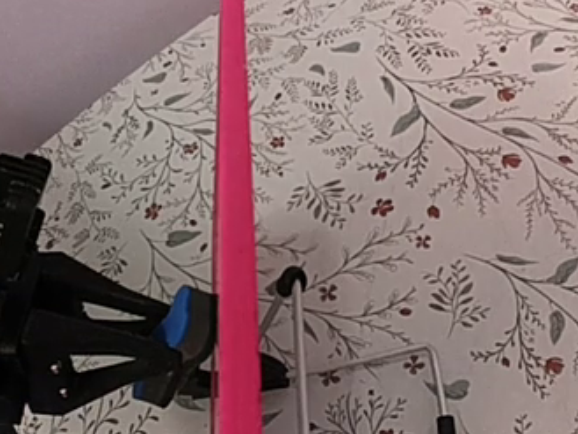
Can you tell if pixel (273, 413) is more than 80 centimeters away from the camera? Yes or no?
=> No.
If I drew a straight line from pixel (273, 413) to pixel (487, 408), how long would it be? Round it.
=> Around 14 centimeters.
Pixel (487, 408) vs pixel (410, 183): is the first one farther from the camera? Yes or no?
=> No.
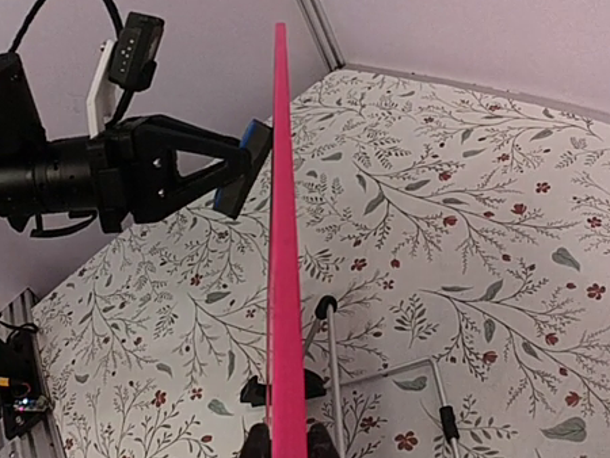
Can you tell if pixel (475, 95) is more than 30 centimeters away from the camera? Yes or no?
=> Yes.
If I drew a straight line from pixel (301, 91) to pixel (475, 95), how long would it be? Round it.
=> Around 38 centimeters.
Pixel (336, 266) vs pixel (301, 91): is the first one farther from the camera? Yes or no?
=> No.
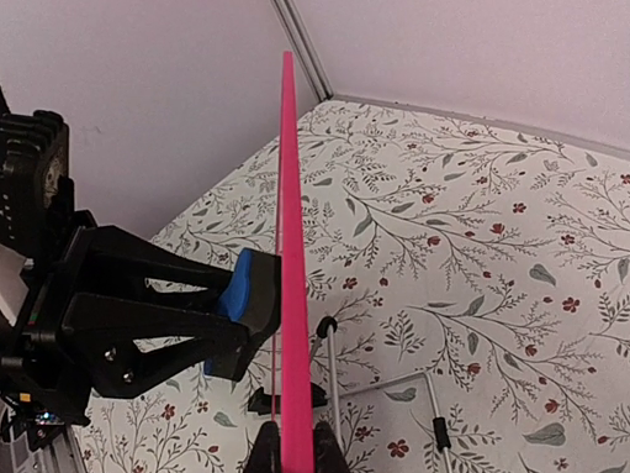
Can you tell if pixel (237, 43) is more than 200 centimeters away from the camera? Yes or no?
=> No.
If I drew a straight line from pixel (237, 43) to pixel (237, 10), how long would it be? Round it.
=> Around 7 centimeters.
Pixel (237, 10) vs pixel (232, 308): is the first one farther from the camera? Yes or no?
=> Yes.
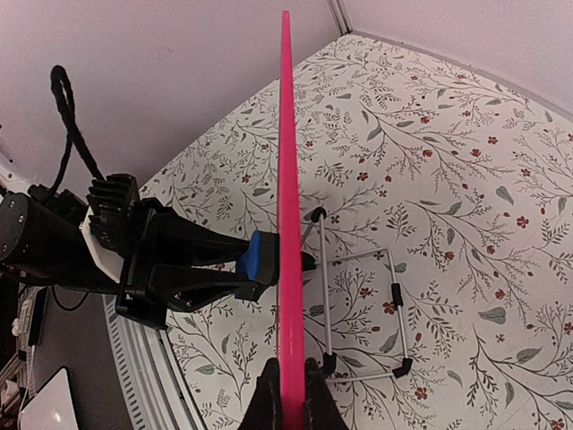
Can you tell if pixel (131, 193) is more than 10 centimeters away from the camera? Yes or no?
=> Yes.
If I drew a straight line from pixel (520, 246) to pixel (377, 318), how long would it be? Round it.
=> Around 19 centimeters.
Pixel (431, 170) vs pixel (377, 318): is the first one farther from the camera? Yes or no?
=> Yes.
